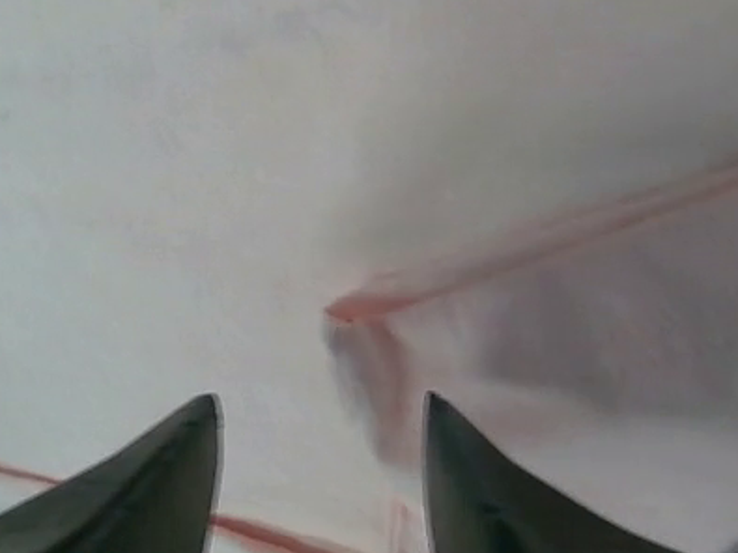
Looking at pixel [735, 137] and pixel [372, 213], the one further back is pixel [372, 213].
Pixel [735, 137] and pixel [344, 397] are 10.7 cm apart.
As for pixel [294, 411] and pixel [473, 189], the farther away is pixel [294, 411].
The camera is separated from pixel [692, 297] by 14.1 cm.
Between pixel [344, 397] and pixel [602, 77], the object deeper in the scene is pixel [344, 397].
